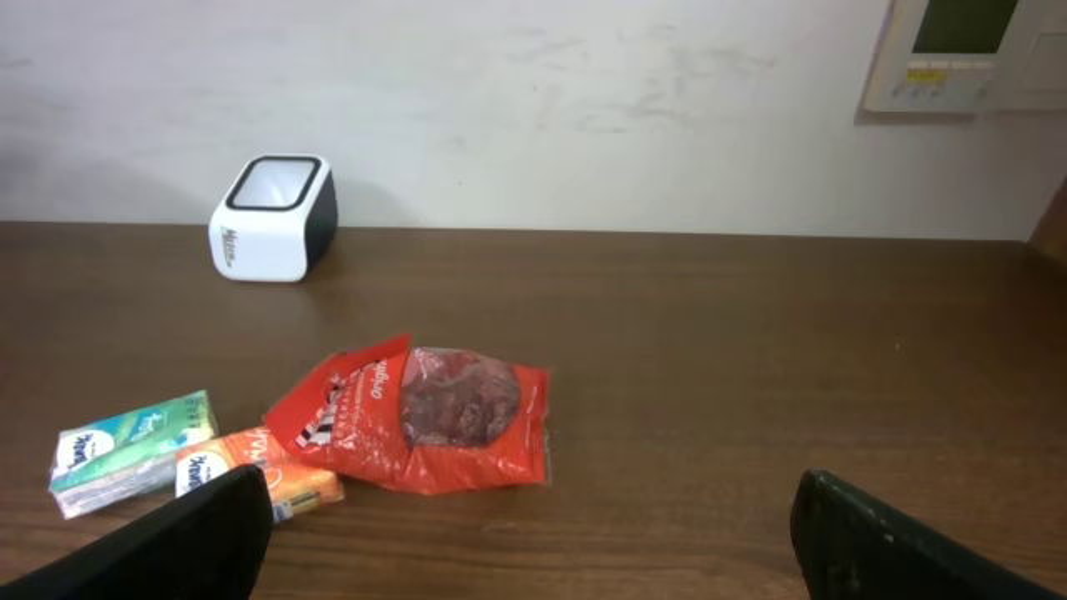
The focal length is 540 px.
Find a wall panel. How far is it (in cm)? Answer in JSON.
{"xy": [966, 49], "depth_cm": 51.4}
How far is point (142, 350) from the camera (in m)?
0.415
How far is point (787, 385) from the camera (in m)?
0.389
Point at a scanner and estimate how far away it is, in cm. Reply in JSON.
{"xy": [272, 217], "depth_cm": 48.8}
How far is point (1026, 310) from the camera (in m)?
0.488
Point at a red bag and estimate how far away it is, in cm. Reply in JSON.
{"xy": [417, 415], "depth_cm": 30.9}
